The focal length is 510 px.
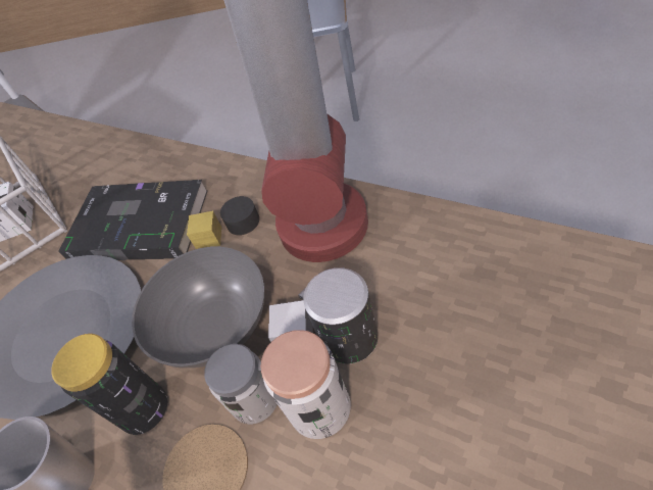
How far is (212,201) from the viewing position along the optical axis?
0.862 meters

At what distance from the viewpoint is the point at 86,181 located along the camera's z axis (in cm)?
96.1

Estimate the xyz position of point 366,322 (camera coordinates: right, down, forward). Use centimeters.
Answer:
(4.6, 8.8, 58.2)

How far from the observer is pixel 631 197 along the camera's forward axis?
1.755 m

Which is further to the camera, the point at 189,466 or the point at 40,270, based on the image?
the point at 40,270

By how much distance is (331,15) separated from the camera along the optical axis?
6.468ft

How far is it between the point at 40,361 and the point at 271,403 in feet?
1.187

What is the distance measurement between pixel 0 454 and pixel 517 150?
1.900 metres

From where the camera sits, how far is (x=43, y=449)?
0.595 meters

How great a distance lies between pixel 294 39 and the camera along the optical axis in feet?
1.653

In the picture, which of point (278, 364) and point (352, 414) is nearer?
point (278, 364)

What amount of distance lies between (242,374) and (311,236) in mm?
245

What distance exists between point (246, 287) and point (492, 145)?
1.591m

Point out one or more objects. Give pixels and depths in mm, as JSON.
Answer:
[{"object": "can", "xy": [342, 313], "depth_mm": 554}, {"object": "jar", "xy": [306, 384], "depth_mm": 487}, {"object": "block", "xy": [204, 230], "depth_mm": 770}, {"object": "book", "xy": [135, 221], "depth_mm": 828}]

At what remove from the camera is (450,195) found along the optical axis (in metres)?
1.913

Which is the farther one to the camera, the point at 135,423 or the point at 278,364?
the point at 135,423

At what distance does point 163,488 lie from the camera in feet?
1.909

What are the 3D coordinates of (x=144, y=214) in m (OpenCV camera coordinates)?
(-0.296, -0.049, 0.832)
